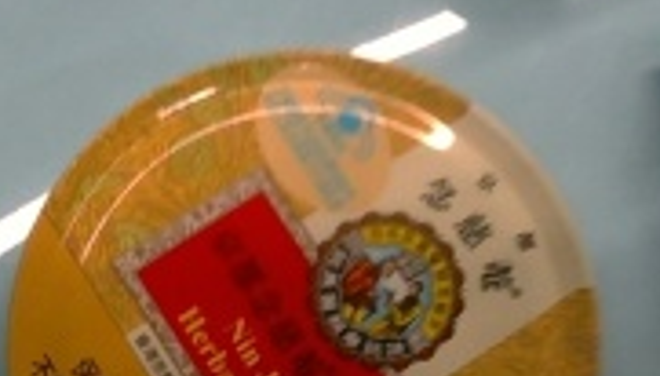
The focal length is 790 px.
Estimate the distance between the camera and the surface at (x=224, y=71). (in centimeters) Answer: 9.3
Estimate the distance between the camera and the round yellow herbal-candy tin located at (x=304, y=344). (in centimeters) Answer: 9.1
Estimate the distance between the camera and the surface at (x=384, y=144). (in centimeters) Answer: 9.5
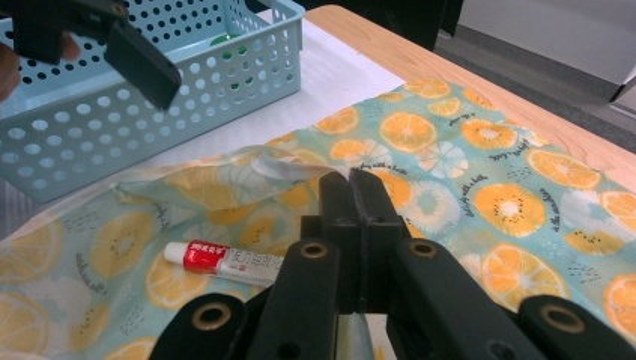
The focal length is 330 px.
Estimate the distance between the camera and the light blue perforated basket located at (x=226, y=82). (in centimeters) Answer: 29.8
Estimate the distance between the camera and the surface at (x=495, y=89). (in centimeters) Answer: 37.3
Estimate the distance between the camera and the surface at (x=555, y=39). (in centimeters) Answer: 132.2
